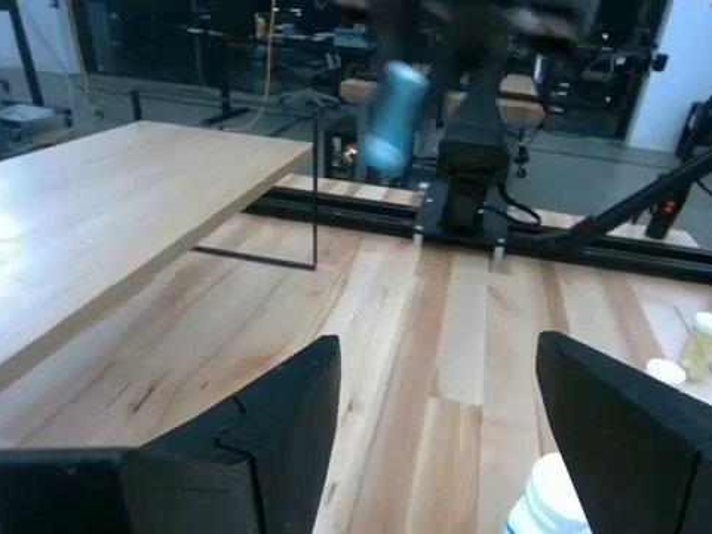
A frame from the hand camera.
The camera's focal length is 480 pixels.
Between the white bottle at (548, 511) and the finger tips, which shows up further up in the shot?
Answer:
the finger tips
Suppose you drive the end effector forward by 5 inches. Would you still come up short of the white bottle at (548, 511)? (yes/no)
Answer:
no
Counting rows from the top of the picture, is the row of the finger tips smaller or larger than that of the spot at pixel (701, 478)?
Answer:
smaller
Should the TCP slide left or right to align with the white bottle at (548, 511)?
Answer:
right
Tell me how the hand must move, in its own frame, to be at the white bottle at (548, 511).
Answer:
right: 2.4 inches; down: 4.8 inches; forward: 2.9 inches
